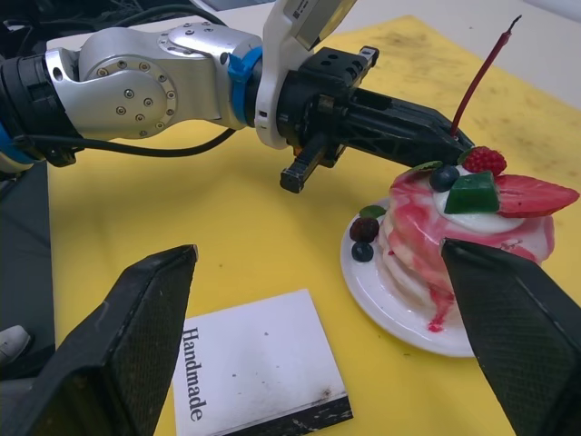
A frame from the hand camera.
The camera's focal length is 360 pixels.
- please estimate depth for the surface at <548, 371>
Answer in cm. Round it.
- ~6 centimeters
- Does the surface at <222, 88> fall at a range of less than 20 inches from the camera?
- yes
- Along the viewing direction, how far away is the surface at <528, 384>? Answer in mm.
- ~67 millimeters
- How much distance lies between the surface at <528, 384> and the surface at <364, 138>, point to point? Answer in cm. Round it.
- ~15 centimeters
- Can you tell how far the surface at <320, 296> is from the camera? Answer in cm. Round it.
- ~22 centimeters
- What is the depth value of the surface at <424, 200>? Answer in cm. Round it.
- ~18 centimeters
